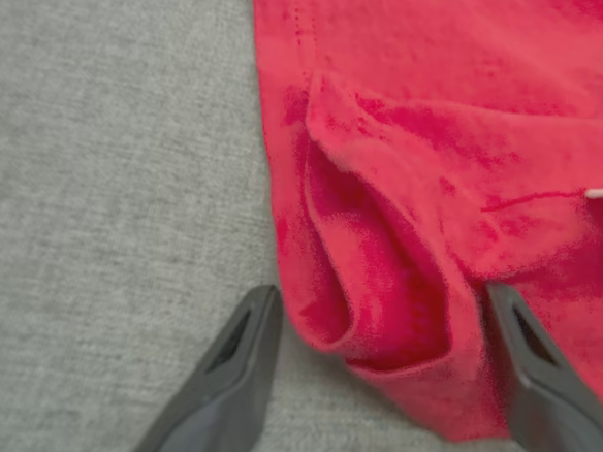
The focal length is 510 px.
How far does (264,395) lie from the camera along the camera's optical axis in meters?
0.088

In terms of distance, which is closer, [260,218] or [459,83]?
[260,218]

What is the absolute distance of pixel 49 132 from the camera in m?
0.120

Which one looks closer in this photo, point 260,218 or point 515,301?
point 515,301

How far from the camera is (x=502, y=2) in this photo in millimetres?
164

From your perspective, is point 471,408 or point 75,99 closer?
point 471,408

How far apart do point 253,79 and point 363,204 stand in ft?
0.189

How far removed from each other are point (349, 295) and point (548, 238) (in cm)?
4.4

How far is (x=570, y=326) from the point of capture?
97mm

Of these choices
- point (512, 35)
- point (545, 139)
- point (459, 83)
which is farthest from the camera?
point (512, 35)

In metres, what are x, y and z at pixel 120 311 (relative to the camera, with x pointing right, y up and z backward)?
(-0.032, -0.016, -0.097)

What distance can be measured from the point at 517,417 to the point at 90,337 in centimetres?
7.4

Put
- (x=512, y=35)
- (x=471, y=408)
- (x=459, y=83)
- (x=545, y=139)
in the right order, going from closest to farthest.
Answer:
1. (x=471, y=408)
2. (x=545, y=139)
3. (x=459, y=83)
4. (x=512, y=35)

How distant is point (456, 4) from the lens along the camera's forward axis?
151 mm

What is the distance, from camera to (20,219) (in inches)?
4.16

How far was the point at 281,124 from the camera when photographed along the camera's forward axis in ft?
0.420

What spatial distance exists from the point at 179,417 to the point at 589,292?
0.082m

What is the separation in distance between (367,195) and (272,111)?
4.1 cm

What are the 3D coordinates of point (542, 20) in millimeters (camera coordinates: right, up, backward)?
(84, 73, -170)

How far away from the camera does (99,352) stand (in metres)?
0.092

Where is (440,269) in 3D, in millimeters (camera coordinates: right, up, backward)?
(25, -8, -89)

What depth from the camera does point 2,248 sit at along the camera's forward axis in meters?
0.102
